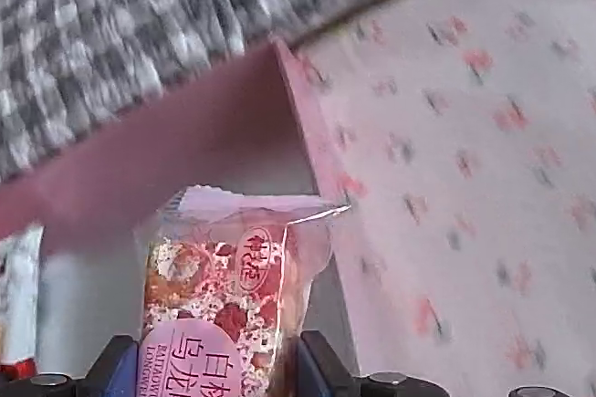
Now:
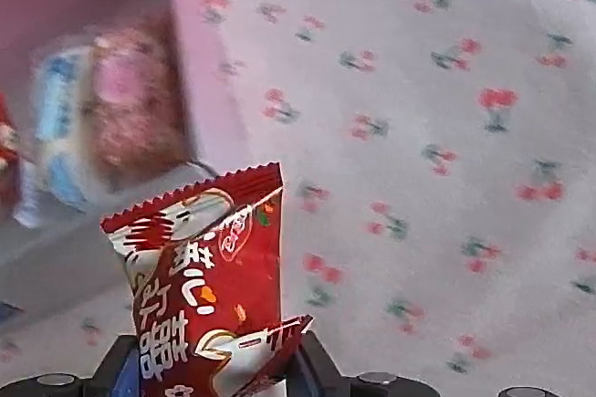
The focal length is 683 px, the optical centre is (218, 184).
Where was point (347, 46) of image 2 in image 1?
[501, 254]
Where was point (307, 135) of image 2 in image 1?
[461, 354]
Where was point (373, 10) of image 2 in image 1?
[527, 216]
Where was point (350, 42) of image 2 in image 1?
[504, 250]
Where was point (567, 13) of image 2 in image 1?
out of view
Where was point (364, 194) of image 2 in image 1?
out of view
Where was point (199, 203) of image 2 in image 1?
out of view
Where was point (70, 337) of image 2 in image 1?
out of view
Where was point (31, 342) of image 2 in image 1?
out of view
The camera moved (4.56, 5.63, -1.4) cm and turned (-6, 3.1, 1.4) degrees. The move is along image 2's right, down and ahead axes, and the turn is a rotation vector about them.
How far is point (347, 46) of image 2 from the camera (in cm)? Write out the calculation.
Match in image 1: (501, 254)
Lens distortion: too large to triangulate
Estimated depth: about 27.5 cm
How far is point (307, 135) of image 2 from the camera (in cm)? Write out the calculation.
Match in image 1: (461, 354)
Lens distortion: too large to triangulate
Estimated depth: about 26.5 cm
